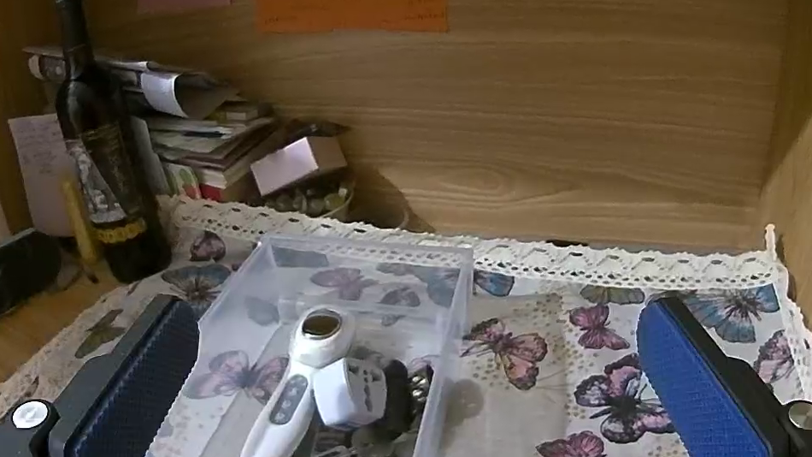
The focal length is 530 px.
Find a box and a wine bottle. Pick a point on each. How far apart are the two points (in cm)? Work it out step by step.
Box: pixel (303, 158), depth ≈ 46.4 cm
Wine bottle: pixel (89, 101), depth ≈ 38.8 cm
Offset across the image ≈ 18.4 cm
Depth offset = 46.4 − 38.8 = 7.6 cm
Total distance = √(offset across the image² + depth offset²) = √(18.4² + 7.6²) = 19.9 cm
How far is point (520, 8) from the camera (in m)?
0.426
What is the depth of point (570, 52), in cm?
42.7
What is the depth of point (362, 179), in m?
0.532
